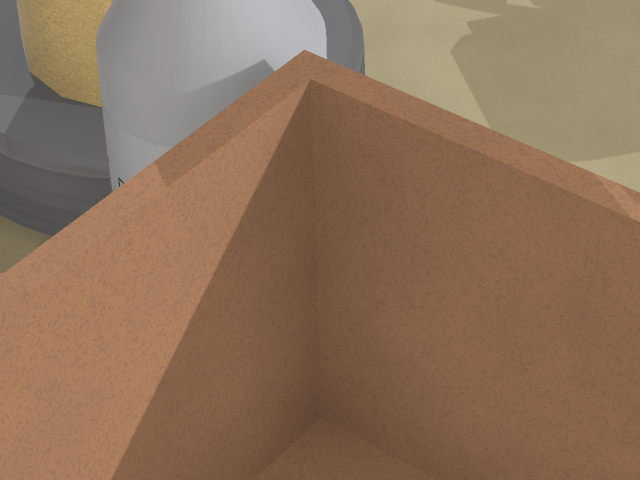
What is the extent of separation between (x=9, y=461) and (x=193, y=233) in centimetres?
7.0

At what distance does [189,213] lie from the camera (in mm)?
492

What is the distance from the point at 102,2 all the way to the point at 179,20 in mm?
107

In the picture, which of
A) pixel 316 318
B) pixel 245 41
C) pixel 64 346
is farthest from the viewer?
pixel 316 318

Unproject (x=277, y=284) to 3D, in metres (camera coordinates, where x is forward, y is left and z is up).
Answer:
(0.538, 0.011, -0.012)

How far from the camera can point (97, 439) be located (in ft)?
1.633

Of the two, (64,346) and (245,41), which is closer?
(64,346)

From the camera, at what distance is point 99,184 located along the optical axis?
631 millimetres

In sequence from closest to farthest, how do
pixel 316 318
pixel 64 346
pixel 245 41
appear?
1. pixel 64 346
2. pixel 245 41
3. pixel 316 318

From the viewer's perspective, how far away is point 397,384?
1.824 feet

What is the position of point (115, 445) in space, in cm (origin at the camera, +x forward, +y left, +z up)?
(50.5, 5.0, -5.0)

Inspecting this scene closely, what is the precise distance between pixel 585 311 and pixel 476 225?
0.034 m

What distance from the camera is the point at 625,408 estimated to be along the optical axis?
50.3cm

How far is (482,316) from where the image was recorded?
1.702 ft

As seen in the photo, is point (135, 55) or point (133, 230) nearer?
point (133, 230)

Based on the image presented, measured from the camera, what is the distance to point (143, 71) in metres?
0.528

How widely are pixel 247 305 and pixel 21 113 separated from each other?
15.1cm

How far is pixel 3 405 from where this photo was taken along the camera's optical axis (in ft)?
1.514

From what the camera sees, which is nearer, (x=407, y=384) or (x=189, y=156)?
(x=189, y=156)

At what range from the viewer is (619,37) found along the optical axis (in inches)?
28.97

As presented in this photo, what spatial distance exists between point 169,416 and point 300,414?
6.5 centimetres

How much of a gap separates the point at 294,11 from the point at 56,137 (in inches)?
5.14

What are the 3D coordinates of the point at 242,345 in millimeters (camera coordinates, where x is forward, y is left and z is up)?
(536, 20, -27)
